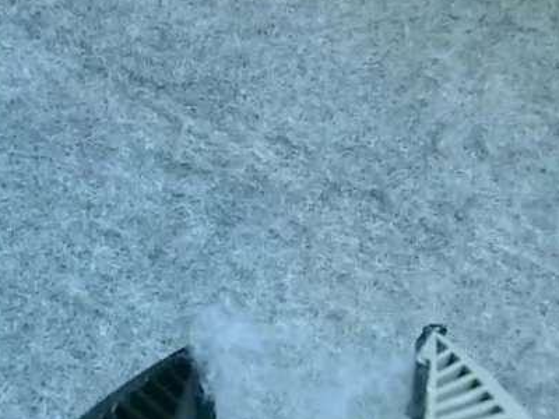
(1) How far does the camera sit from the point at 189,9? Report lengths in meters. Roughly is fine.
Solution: Approximately 0.20 meters.
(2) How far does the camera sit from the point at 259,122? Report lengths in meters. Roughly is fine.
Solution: Approximately 0.19 meters.
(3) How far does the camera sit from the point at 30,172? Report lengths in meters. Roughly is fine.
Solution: Approximately 0.18 meters.
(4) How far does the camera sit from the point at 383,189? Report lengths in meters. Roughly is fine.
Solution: Approximately 0.19 meters.
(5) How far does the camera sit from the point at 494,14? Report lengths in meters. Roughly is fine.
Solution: Approximately 0.21 meters.
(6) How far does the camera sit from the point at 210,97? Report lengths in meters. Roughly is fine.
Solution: Approximately 0.19 meters.
